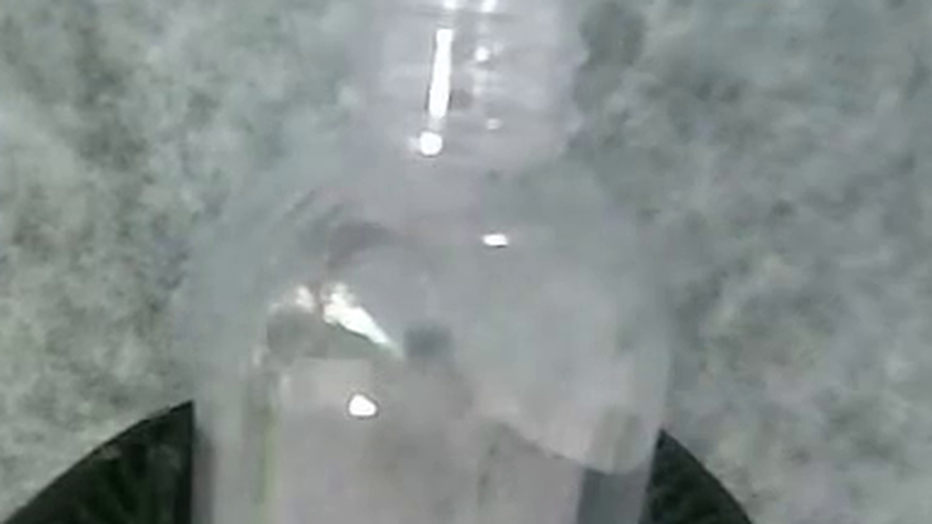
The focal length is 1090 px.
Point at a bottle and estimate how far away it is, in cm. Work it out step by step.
Pixel: (430, 338)
Edges: (197, 398), (663, 400)
Size in pixels = √((663 − 197)² + (400 − 398)²) = 466 px
Physical size ≈ 5.5 cm
Depth = focal length × physical size ÷ size in pixels = 1090 × 5.5 ÷ 466 = 12.9 cm
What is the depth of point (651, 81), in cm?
12.1
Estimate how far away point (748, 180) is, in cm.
12.6
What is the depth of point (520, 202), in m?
0.120
